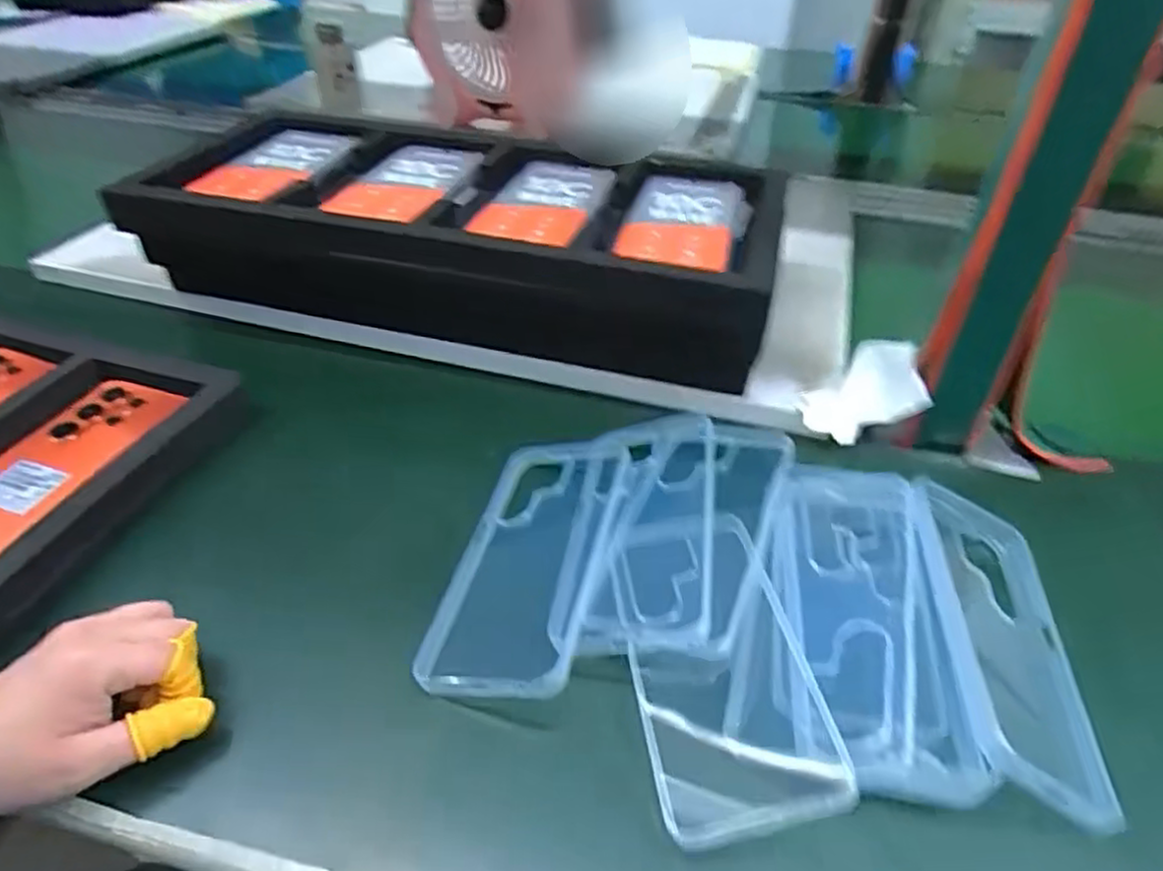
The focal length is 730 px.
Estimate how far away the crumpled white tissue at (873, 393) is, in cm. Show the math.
Edges: (799, 410), (917, 355)
True size ~ 9.0 cm
Size in pixels = sqrt((917 - 799)**2 + (410 - 355)**2) = 130 px
Depth = focal length * true size / size in pixels = 730 * 9.0 / 130 = 50.5 cm
